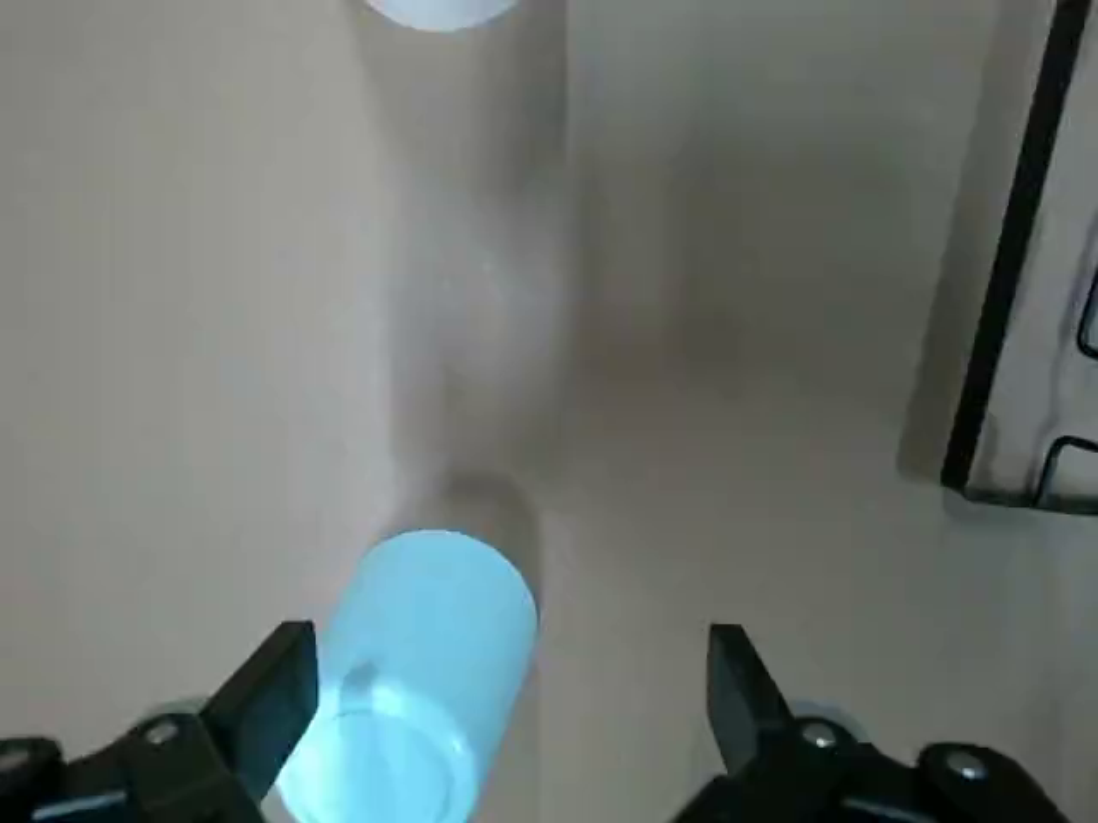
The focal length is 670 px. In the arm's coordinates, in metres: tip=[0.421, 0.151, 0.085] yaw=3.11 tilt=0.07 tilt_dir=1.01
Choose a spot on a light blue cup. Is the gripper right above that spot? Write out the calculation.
Light blue cup: at (429, 638)
Where the gripper would land: (542, 515)
Gap right in the picture ≈ -0.028 m
Gap up in the picture ≈ -0.018 m
Picture right, in the arm's axes = (cos(yaw), sin(yaw)) = (cos(3.11), sin(3.11)) = (-1.000, 0.032)
Picture up, in the arm's axes = (-sin(yaw), cos(yaw)) = (-0.032, -1.000)
Move = gap right × picture right + gap up × picture up = -0.028 × (-1.000, 0.032) + (-0.018) × (-0.032, -1.000) = (0.029, 0.017) m
Goal = tip + move = (0.421, 0.151) + (0.029, 0.017) = (0.450, 0.168) m
Distance to move = √(0.029² + 0.017²) = 0.034 m
Lined up (within 0.02 m)? 0.034 ≥ 0.02, so no
